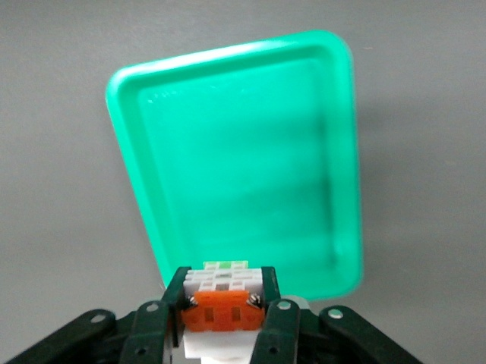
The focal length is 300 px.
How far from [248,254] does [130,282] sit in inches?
7.33

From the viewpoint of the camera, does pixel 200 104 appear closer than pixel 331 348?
No

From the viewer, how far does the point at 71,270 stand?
1.446ft

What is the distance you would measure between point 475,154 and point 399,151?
0.093 metres

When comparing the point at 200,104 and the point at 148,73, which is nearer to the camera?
the point at 148,73

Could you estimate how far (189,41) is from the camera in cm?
32.7

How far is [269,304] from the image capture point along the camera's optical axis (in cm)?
12.1

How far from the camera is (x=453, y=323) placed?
17.88 inches

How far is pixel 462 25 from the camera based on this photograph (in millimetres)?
315

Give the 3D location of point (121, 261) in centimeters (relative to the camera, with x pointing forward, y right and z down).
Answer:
(43.2, -18.2, 11.2)

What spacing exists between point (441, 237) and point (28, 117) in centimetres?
56.4

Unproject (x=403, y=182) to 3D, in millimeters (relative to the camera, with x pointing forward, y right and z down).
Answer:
(378, 205, -4)

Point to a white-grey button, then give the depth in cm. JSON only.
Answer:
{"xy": [220, 313], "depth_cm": 12.1}

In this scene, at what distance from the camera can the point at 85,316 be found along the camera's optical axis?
10.9 centimetres

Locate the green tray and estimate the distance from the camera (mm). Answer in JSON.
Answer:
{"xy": [243, 174], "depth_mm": 380}

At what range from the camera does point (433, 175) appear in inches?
14.72

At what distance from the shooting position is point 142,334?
0.095 metres

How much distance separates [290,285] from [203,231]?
0.145m

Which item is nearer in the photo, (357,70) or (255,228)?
(357,70)
